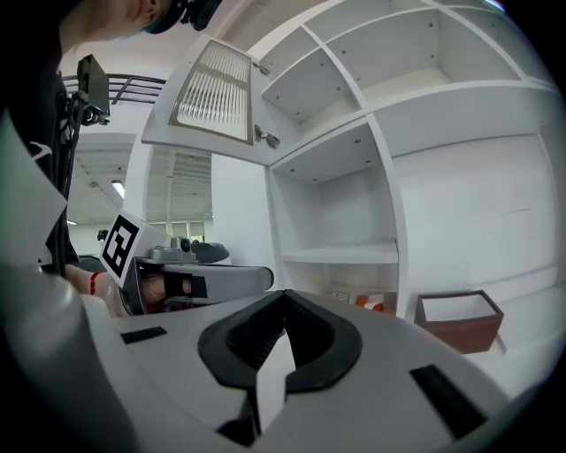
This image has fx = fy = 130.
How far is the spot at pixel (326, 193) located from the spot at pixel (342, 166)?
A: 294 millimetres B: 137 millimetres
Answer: B
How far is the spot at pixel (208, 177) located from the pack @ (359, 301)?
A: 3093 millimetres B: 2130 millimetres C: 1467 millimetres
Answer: A
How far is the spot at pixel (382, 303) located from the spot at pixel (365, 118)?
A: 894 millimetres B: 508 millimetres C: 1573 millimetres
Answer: B
